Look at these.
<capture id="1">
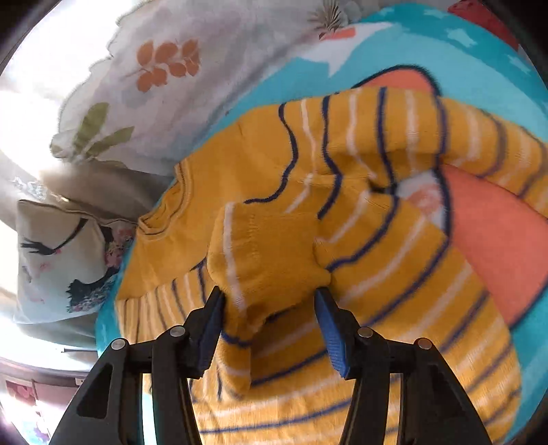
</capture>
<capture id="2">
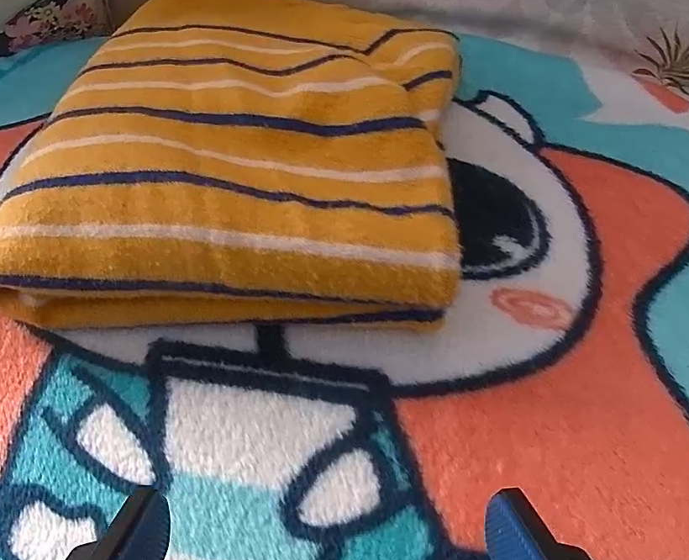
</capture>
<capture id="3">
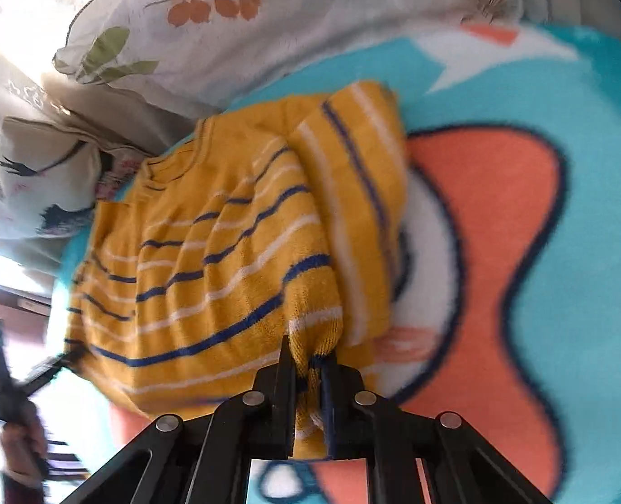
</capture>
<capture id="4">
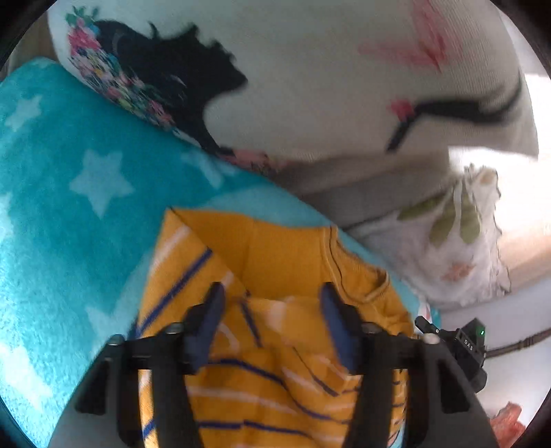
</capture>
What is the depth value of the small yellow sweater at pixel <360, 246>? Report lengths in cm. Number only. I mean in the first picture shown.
12.3
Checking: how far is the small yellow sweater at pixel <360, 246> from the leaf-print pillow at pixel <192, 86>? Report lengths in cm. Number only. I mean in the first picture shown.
25.1
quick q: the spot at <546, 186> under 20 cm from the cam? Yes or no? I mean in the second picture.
No
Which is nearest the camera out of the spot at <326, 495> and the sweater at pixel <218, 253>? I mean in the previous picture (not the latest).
spot at <326, 495>
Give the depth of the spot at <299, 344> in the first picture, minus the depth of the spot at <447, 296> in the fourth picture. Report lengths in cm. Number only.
-20.5
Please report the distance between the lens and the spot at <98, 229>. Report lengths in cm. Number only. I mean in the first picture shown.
28.7
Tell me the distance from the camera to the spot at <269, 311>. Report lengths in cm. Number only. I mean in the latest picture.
13.6
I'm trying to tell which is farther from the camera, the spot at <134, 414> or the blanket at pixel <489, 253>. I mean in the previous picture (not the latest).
spot at <134, 414>
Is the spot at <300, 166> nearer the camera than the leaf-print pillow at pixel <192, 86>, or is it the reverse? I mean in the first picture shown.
spot at <300, 166>
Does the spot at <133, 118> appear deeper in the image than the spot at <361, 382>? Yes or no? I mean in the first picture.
Yes
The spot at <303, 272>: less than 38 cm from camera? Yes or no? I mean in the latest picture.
Yes
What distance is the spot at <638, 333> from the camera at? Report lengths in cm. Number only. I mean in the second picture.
21.8
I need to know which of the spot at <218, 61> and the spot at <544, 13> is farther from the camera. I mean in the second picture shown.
spot at <544, 13>
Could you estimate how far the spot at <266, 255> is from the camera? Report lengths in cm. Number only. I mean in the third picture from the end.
17.2
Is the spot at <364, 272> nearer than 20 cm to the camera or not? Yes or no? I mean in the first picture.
Yes
